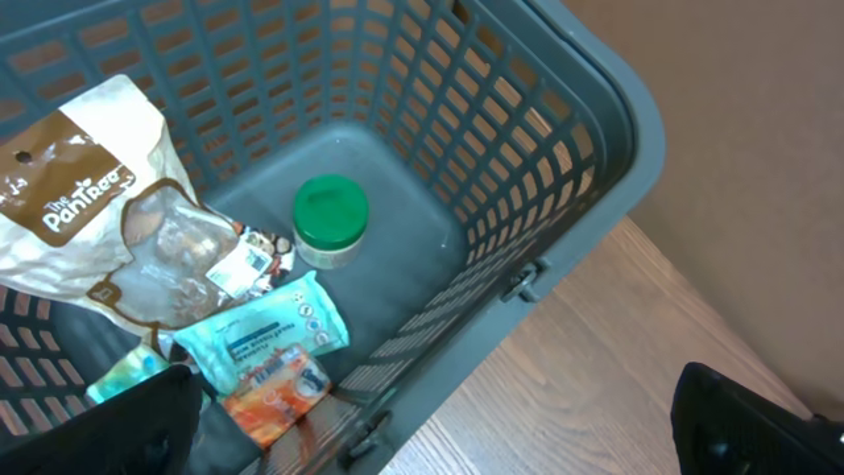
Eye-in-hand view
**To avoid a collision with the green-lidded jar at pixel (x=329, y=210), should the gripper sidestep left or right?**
right

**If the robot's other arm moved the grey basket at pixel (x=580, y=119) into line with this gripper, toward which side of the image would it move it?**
left

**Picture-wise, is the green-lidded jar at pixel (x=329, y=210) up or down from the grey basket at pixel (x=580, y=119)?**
down

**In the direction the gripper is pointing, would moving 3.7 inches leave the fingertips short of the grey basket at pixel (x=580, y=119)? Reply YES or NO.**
YES.

